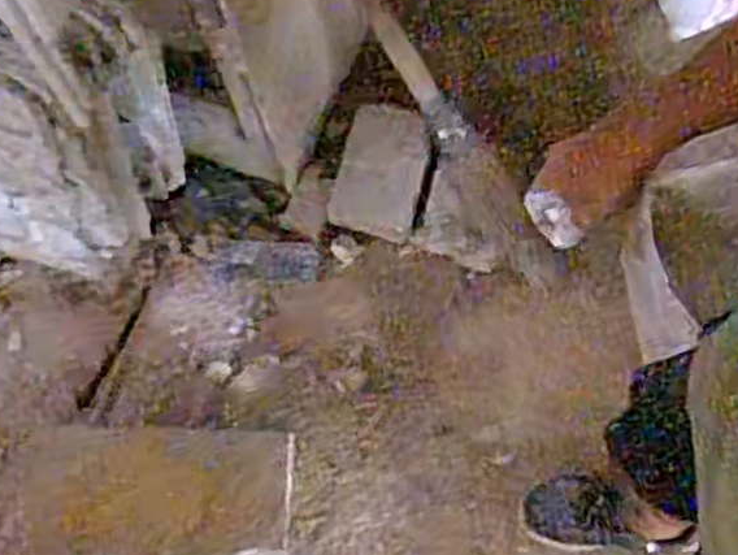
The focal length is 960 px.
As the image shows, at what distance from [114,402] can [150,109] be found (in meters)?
0.46

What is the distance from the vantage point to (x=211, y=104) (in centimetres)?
144.8

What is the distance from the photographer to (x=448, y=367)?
152.5 cm

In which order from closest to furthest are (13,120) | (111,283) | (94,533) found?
(13,120)
(94,533)
(111,283)

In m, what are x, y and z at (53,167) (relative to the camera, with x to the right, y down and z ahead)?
(-0.416, -0.145, 1.307)

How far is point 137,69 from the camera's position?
1308 mm

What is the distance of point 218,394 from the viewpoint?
5.018 ft

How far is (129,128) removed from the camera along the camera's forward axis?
1.38 meters

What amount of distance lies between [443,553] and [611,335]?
42.6cm

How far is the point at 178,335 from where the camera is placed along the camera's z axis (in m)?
1.56

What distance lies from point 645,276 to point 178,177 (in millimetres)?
747

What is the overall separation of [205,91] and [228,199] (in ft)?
0.70

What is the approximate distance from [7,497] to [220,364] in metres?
0.36

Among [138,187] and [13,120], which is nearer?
[13,120]

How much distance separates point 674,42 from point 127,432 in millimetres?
1181

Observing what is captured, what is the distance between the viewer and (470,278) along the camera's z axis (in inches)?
60.33

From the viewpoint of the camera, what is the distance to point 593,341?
1500mm

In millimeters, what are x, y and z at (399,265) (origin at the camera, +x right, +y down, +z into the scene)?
(51, -19, 1588)

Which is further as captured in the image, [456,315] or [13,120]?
[456,315]

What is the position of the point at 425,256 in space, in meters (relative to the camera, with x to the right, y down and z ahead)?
(0.091, -0.033, 1.541)

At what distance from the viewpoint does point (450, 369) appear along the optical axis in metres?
1.52

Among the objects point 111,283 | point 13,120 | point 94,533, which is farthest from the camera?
point 111,283
